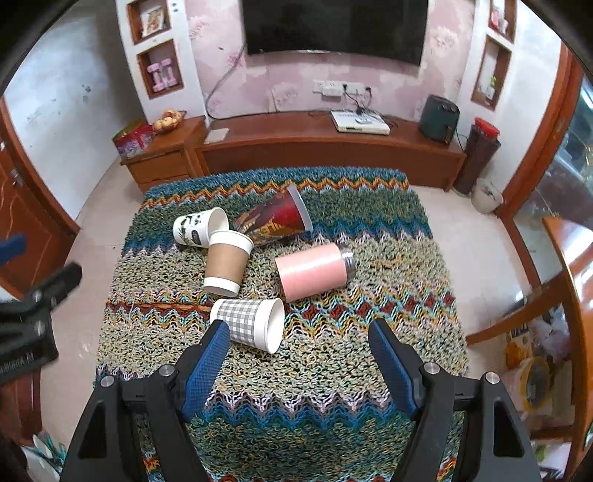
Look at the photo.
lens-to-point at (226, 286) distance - 30 cm
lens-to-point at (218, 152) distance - 118 cm
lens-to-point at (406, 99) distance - 119 cm
